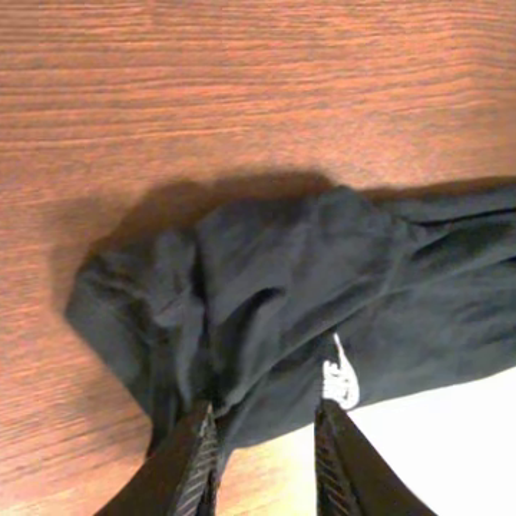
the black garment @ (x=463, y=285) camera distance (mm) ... 300
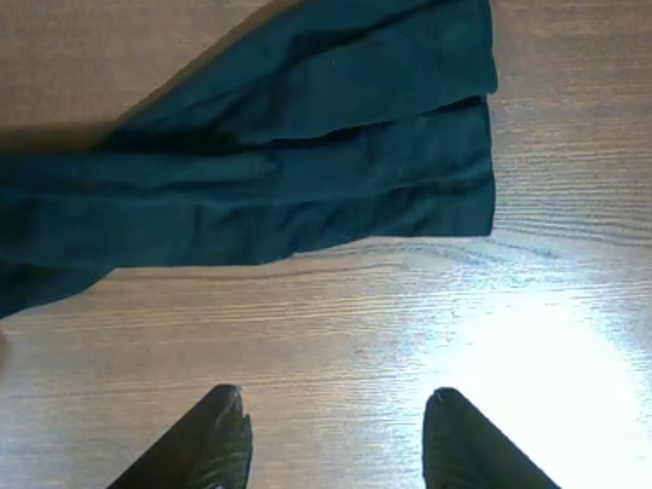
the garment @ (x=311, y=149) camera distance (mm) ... 316
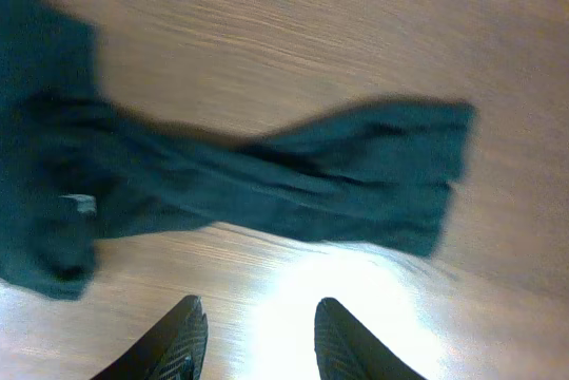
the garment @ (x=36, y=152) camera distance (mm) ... 298
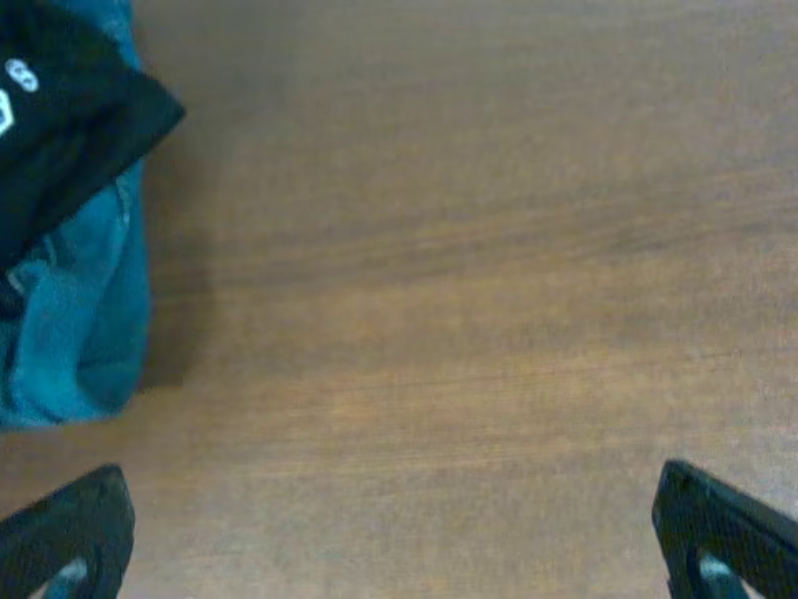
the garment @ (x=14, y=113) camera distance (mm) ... 230
